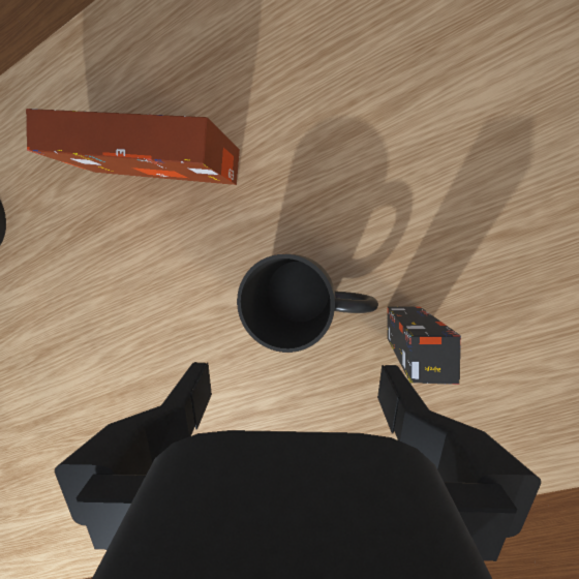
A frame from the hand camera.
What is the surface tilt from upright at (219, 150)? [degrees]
0
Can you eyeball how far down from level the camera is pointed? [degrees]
77
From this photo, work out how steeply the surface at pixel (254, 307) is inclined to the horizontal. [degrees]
87
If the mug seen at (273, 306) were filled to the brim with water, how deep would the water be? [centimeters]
6.3
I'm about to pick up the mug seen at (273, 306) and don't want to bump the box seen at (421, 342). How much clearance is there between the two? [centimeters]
1.5
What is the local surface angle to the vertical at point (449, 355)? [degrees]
90
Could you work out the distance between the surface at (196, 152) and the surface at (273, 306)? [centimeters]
14.3
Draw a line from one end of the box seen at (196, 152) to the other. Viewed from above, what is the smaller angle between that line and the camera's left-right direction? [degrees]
7
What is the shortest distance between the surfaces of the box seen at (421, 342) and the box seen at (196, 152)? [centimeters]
18.0
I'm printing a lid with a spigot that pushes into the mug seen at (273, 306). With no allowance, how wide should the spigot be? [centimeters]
6.6
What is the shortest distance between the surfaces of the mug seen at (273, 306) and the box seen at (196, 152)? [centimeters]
8.1
